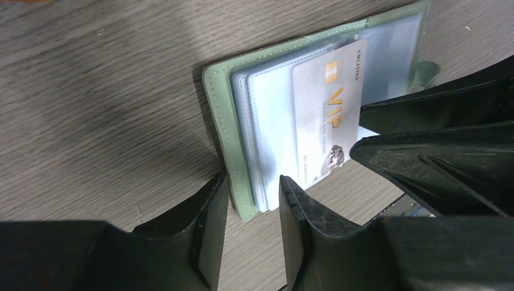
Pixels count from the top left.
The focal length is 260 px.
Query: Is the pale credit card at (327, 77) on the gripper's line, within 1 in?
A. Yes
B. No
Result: B
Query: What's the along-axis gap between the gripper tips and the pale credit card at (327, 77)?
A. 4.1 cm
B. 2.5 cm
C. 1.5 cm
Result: A
